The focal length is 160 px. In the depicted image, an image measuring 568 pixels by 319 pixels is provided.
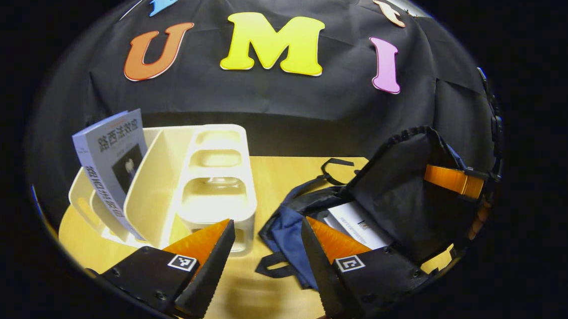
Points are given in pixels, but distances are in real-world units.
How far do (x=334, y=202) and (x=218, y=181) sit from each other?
236 millimetres

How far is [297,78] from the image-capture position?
0.476 metres

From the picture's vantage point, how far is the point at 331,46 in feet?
1.416

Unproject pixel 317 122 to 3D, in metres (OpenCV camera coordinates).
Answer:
(0.124, -0.150, 0.554)

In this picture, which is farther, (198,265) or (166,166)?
(166,166)

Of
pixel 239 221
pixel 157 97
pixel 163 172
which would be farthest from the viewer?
pixel 157 97

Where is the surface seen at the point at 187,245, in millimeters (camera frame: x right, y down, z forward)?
(-63, 68, 78)

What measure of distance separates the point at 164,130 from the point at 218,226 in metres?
0.267

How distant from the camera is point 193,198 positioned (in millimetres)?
182

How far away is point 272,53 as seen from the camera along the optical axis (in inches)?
16.53

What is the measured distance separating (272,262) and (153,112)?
624 mm

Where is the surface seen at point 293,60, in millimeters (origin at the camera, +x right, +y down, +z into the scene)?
(41, -379, 442)

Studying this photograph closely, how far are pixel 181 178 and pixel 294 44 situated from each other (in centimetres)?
56.2

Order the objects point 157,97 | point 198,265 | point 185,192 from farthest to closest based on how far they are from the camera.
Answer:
point 157,97
point 185,192
point 198,265

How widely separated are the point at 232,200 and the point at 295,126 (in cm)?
41.6

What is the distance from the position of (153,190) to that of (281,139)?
1.469ft

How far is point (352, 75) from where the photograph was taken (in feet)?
1.578

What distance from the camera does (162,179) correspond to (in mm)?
253

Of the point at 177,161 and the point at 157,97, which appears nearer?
the point at 177,161

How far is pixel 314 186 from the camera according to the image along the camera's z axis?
0.431 metres

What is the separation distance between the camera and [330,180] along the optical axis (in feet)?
1.523

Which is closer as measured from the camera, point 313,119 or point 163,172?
point 163,172

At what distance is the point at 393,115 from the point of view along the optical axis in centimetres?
56.2
